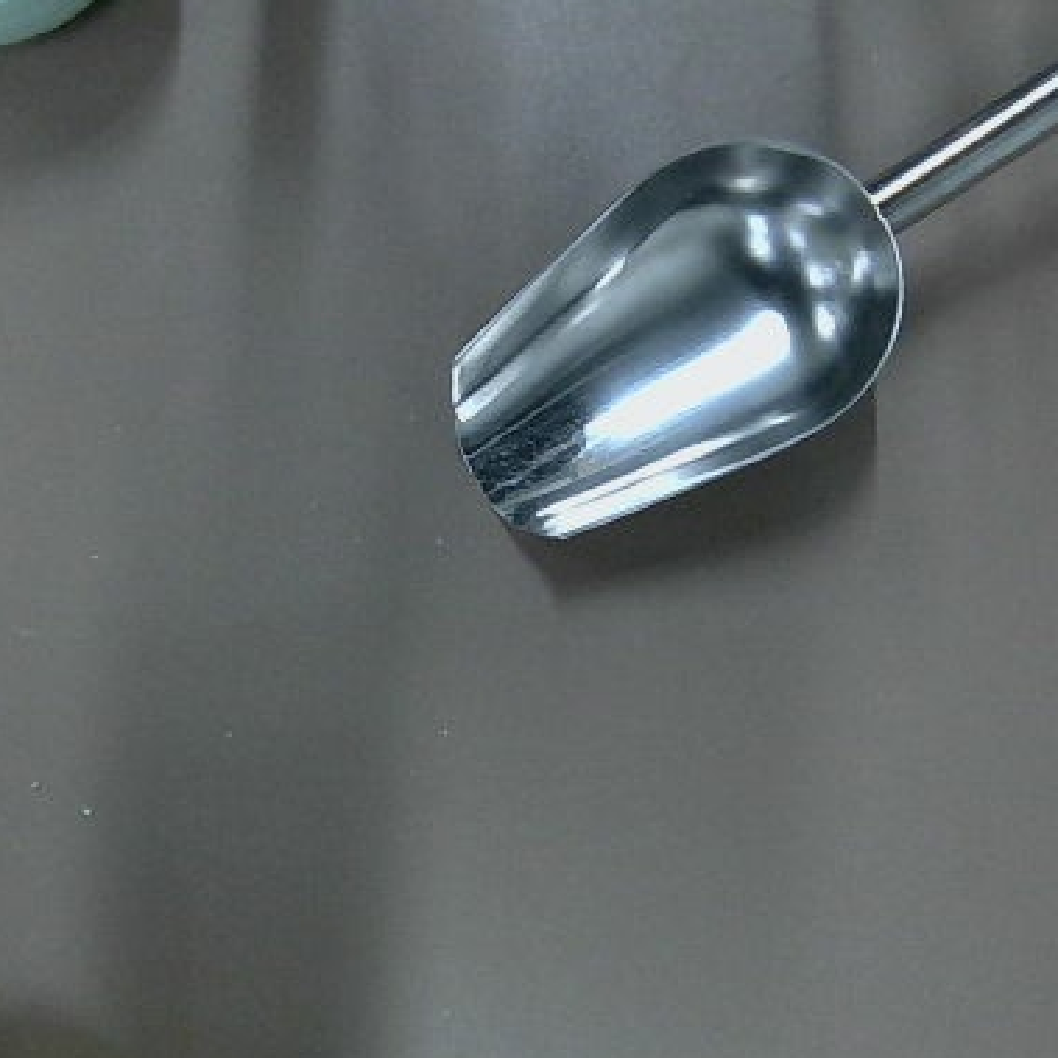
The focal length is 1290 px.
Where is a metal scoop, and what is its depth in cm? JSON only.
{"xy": [718, 316], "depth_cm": 40.3}
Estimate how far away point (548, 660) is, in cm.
41.7
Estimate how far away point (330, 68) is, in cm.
45.2
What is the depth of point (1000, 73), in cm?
44.3
